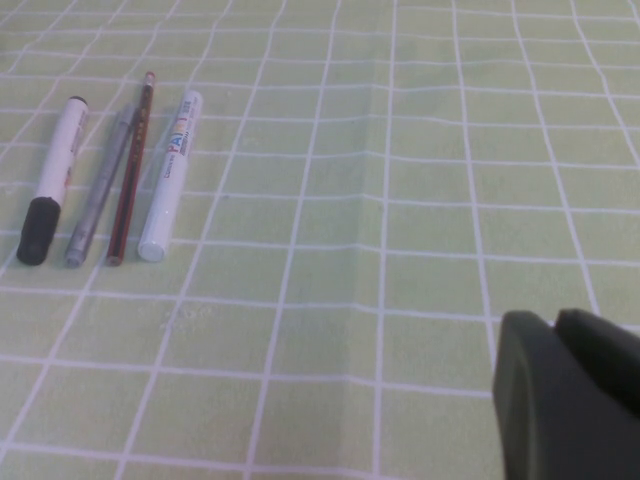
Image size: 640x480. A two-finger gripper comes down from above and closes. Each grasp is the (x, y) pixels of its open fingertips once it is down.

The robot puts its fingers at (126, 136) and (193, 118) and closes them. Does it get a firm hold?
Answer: No

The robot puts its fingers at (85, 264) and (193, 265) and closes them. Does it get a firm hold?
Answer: No

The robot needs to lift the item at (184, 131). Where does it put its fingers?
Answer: [[147, 170], [206, 169]]

